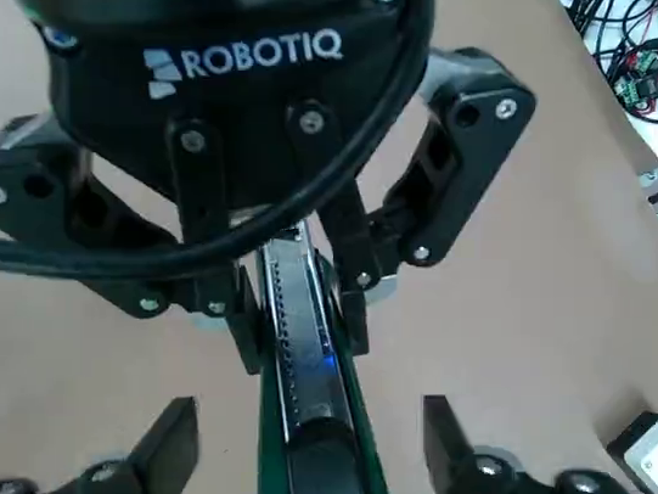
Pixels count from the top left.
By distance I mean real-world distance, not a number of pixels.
The straight-line distance between the spot at (96, 267) and the spot at (519, 329) is 21.9 inches.
Of the spot at (207, 276) and the spot at (96, 267), the more distant from the viewpoint is the spot at (207, 276).
Straight-line distance, the spot at (489, 152) to the spot at (207, 276): 3.2 inches.
Between the spot at (519, 329) and the spot at (489, 152), the greater distance from the camera belongs to the spot at (519, 329).
The z-distance from the camera to the spot at (387, 340) is 22.4 inches.
Measured point to point, the spot at (388, 24) and the spot at (15, 62) are 29.8 inches apart.
From where the picture was taken, the spot at (388, 24) is about 3.6 inches away.
The spot at (15, 62) lies at roughly 26.0 inches from the camera.
